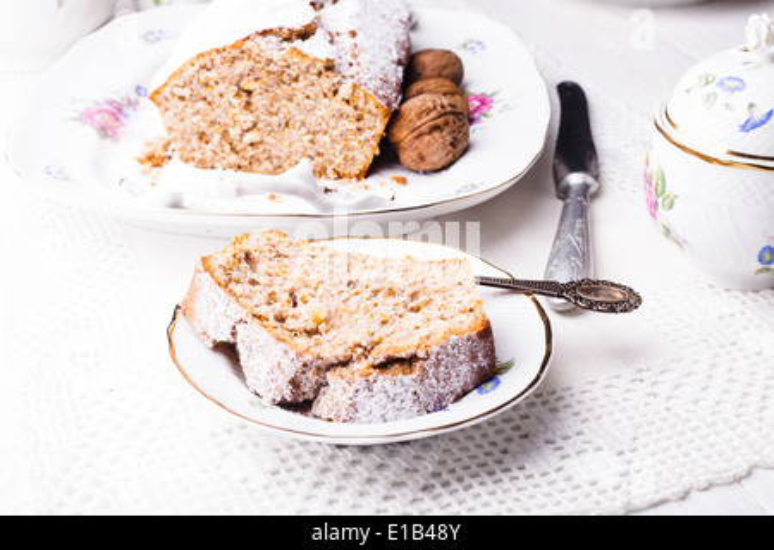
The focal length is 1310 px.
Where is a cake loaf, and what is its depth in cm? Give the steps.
Pixel: (343, 325)
Edges: (188, 294), (494, 360)
Apparent span = √((494 − 188)² + (360 − 294)²) = 313 px
True span ≈ 12.9 cm
Distance = focal length × true span / apparent span = 1310 × 12.9 / 313 = 54.0 cm
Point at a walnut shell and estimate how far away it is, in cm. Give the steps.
Pixel: (430, 133)
Edges: (398, 155), (465, 102)
Apparent span = √((465 − 398)² + (155 − 102)²) = 85 px
True span ≈ 4.6 cm
Distance = focal length × true span / apparent span = 1310 × 4.6 / 85 = 70.9 cm
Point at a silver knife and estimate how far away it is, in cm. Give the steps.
Pixel: (573, 191)
Edges: (566, 310), (577, 85)
Apparent span = √((577 − 566)² + (310 − 85)²) = 225 px
True span ≈ 11.9 cm
Distance = focal length × true span / apparent span = 1310 × 11.9 / 225 = 69.3 cm
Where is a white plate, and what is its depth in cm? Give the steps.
Pixel: (468, 411)
Edges: (196, 387), (551, 342)
Apparent span = √((551 − 196)² + (387 − 342)²) = 358 px
True span ≈ 14.4 cm
Distance = focal length × true span / apparent span = 1310 × 14.4 / 358 = 52.7 cm
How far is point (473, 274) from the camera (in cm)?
57.7
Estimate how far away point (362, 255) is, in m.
0.59
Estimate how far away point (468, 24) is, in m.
0.85
